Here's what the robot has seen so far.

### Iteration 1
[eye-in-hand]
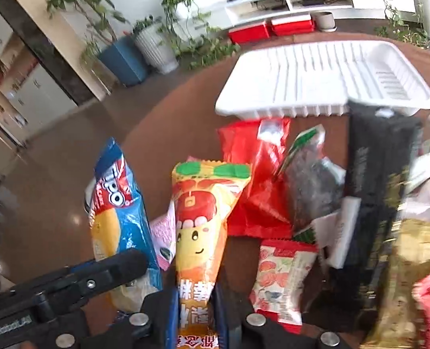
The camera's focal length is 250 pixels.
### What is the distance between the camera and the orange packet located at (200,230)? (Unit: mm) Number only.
97

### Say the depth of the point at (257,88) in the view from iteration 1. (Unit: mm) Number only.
327


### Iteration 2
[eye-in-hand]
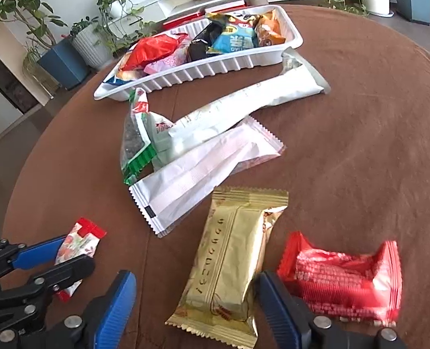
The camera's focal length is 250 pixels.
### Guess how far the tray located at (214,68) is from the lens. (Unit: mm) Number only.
253

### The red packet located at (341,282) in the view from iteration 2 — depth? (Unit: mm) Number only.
91


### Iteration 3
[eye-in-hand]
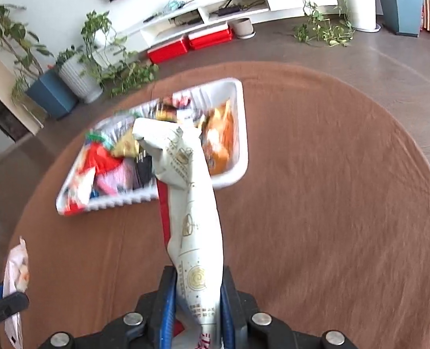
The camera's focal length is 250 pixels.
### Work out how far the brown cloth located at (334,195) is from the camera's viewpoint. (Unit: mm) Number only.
198

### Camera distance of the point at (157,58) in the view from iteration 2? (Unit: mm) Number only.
280

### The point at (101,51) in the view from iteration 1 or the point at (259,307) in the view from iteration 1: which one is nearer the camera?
point at (259,307) in the view from iteration 1

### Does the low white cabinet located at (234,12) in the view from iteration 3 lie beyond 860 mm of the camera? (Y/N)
Y

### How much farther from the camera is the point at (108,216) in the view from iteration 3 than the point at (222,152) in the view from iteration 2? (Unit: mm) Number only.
116

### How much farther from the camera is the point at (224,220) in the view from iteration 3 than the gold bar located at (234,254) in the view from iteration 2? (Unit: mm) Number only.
110

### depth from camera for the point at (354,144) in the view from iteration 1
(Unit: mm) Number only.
120

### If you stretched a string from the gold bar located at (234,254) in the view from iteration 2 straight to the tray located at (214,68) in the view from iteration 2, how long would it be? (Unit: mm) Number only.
213

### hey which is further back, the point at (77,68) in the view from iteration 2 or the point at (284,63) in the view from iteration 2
point at (77,68) in the view from iteration 2

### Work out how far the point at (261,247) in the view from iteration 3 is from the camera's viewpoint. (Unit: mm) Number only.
189

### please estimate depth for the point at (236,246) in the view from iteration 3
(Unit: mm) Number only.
197

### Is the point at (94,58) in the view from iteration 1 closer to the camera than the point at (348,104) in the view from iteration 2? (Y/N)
N

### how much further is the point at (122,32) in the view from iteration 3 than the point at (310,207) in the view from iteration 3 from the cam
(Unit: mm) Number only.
1485

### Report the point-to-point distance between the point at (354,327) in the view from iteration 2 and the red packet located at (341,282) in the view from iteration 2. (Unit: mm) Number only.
26

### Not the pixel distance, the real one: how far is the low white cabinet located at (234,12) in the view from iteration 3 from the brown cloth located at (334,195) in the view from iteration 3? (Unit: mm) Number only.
1798

